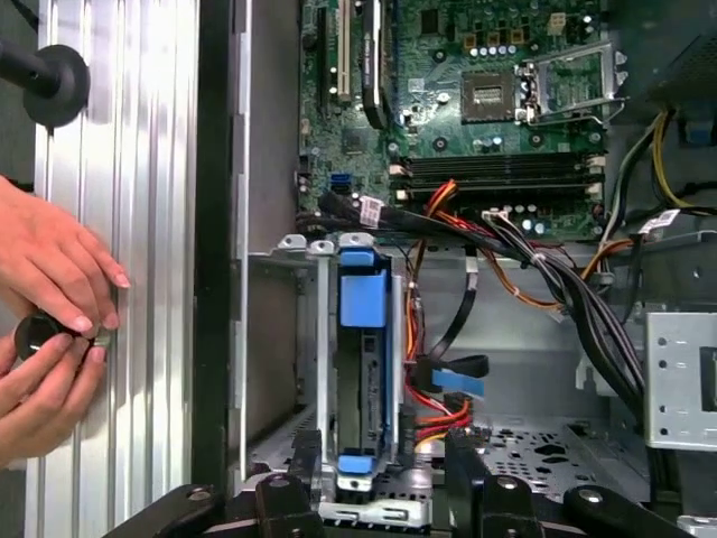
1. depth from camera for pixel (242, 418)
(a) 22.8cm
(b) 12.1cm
(a)
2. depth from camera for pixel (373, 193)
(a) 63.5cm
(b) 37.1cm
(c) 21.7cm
(b)
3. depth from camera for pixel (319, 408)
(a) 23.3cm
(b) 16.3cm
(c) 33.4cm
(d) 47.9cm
(a)
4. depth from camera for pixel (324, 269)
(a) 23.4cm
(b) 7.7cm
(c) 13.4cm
(a)
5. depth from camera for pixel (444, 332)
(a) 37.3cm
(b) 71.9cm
(a)
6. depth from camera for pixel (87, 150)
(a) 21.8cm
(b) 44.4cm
(b)
